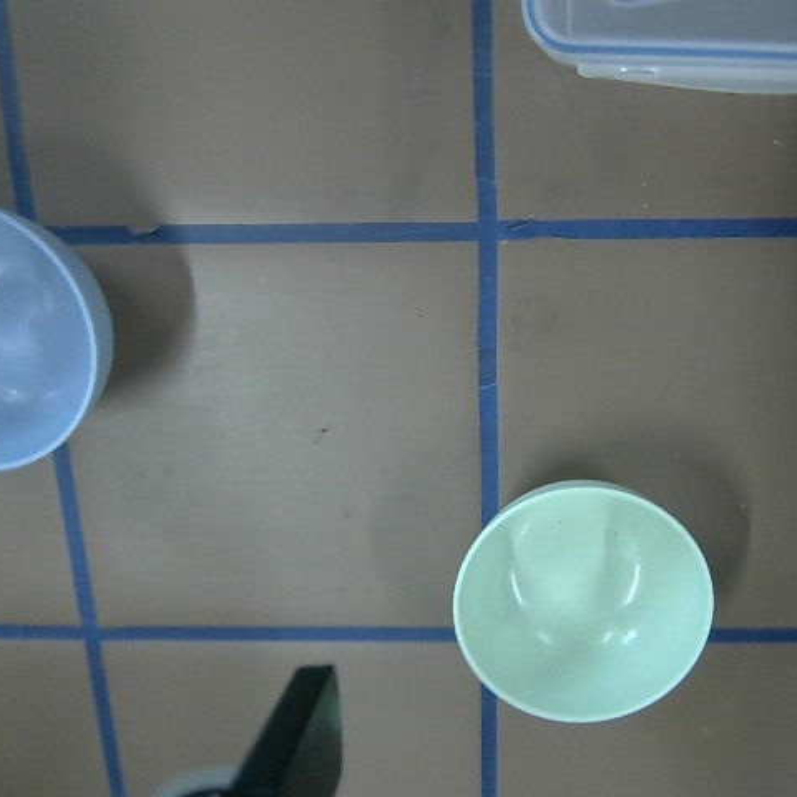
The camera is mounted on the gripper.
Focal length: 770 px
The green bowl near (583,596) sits 45.4 centimetres from the camera.
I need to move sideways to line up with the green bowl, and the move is 2.9 centimetres to the right.
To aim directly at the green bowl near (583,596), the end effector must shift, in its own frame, down.
